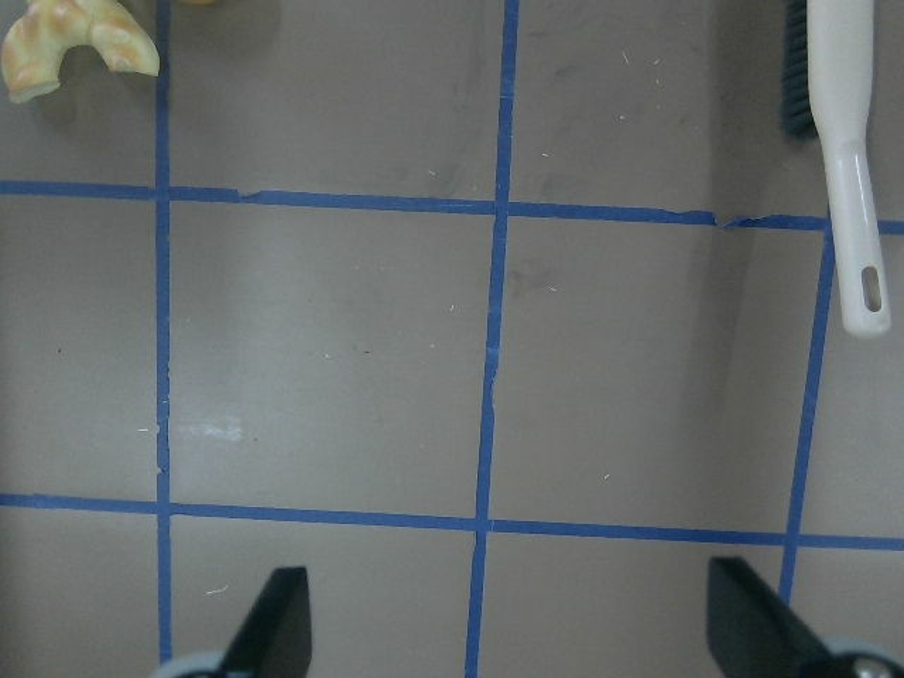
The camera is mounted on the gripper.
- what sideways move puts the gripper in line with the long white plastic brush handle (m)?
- Right: 0.221 m.
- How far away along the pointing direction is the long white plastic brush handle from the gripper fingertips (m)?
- Roughly 0.264 m.
